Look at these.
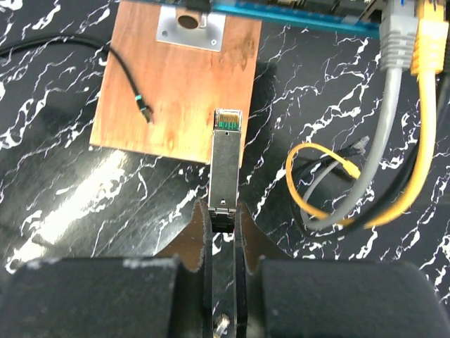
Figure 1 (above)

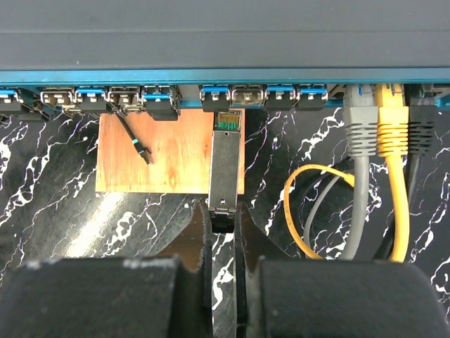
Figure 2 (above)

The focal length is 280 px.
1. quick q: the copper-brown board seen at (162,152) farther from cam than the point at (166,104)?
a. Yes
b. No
a.
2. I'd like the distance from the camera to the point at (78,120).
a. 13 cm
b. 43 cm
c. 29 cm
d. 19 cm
b.
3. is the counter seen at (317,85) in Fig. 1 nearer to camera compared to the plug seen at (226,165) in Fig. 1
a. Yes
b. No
b.
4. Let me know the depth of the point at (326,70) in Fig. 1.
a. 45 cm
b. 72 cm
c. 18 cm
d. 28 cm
a.
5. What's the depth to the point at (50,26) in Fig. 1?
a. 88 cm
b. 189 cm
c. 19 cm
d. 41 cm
d.
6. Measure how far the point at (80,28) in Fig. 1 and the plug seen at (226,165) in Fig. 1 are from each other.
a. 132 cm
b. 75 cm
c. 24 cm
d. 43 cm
d.
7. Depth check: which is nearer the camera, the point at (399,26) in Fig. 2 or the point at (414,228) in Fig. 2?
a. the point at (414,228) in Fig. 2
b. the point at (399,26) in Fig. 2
b.
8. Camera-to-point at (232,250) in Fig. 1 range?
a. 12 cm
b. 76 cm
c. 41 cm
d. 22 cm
c.
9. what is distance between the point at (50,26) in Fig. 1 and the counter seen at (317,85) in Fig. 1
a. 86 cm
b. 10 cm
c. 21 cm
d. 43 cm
d.
